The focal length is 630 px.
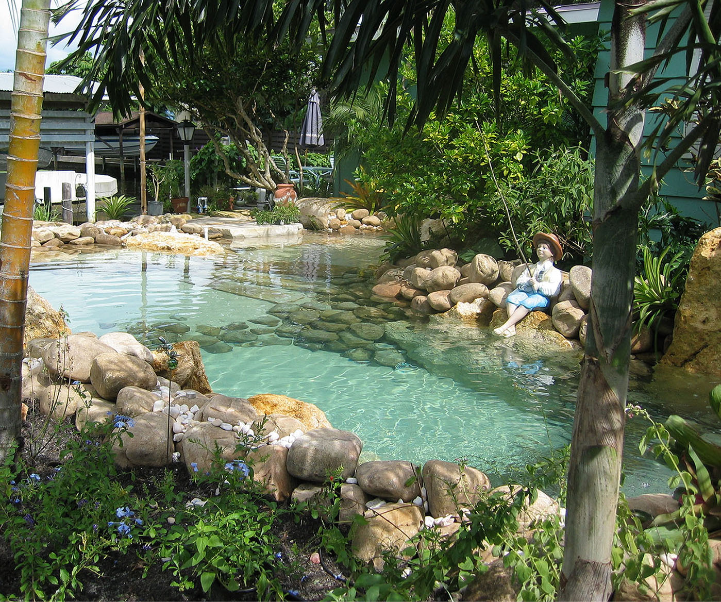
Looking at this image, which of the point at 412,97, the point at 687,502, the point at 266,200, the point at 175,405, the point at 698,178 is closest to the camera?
the point at 698,178

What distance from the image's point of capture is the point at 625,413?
84.0 inches

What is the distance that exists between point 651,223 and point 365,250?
22.9 feet

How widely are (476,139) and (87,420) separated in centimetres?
699

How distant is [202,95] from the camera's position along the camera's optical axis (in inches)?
633

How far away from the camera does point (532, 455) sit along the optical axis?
183 inches

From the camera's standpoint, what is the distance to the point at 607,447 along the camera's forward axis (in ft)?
6.70

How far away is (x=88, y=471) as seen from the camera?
3.01 m

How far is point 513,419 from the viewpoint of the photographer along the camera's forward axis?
5.36 m

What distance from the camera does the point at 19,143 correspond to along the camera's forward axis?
10.5 feet

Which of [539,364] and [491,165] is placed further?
[491,165]

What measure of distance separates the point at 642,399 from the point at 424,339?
8.40 feet

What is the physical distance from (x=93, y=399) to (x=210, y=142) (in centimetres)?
1731

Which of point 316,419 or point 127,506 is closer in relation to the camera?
point 127,506

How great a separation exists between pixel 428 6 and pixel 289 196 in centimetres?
1524

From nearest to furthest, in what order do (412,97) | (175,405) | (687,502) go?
(687,502) < (175,405) < (412,97)

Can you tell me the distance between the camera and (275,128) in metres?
18.6

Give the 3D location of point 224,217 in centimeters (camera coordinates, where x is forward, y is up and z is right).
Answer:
(1742, 231, -374)

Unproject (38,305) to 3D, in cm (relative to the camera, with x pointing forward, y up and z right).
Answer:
(567, -4, -289)

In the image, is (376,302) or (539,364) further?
(376,302)

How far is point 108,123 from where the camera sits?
22297 millimetres

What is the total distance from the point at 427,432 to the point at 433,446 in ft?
0.90

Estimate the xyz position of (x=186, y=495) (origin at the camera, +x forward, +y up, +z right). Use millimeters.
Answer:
(3273, -1007, -904)
